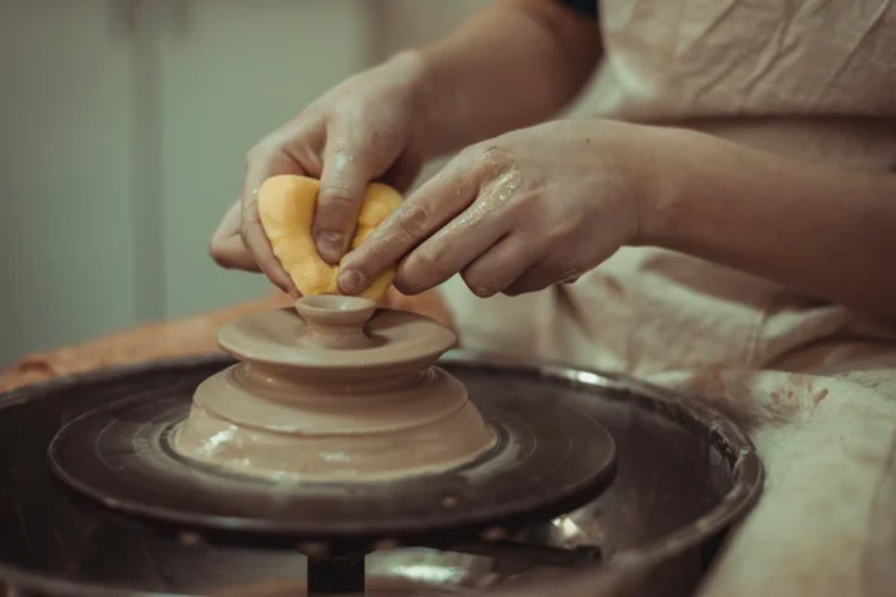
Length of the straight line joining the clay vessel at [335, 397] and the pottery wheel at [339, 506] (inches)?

Roughly 2.8 inches.

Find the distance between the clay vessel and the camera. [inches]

I'd estimate 33.5 inches.

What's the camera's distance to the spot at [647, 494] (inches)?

Its depth is about 38.3 inches.

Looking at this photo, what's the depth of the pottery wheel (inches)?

Roughly 31.5 inches.

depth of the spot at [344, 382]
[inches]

It's about 33.5 inches away.

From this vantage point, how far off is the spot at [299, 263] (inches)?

35.2 inches.

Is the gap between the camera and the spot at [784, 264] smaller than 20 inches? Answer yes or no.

no

